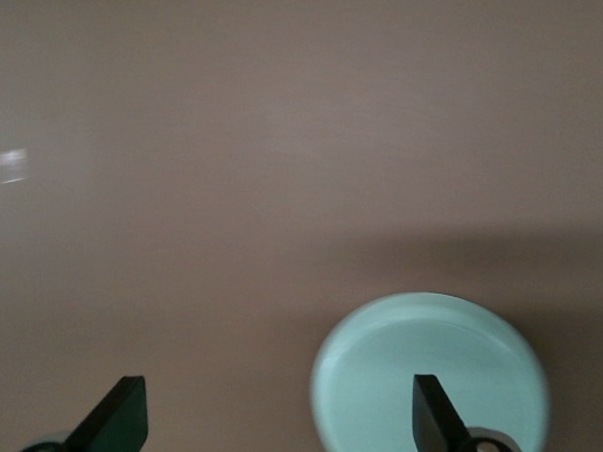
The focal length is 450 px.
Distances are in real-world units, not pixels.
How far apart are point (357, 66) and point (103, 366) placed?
0.365m

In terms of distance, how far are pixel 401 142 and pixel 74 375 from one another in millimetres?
387

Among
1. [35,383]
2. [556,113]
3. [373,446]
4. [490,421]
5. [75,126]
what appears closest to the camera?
[556,113]

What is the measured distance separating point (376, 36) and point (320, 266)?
0.613 feet

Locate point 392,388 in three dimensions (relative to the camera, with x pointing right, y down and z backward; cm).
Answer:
(7.1, 12.7, -35.6)

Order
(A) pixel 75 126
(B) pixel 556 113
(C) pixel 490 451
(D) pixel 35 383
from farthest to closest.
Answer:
1. (D) pixel 35 383
2. (A) pixel 75 126
3. (B) pixel 556 113
4. (C) pixel 490 451

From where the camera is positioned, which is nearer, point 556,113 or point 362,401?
point 556,113

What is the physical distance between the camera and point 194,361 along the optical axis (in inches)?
16.50

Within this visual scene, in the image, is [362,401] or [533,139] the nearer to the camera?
[533,139]

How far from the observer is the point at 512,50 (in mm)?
320

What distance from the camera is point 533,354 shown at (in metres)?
0.348

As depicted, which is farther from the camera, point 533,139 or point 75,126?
point 75,126

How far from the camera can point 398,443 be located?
36.1cm

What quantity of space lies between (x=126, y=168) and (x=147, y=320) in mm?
142

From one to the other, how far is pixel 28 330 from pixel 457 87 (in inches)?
18.22

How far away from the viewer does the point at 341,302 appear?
378 millimetres

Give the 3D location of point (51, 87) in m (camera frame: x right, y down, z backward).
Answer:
(-0.231, -0.128, -0.415)

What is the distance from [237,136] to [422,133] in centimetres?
15.1

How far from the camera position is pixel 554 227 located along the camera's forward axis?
33.1cm

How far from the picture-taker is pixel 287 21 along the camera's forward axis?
1.165 feet

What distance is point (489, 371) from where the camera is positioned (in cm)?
33.8

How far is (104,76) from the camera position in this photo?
1.314ft

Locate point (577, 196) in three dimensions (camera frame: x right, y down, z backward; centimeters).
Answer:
(20.2, -2.2, -32.4)
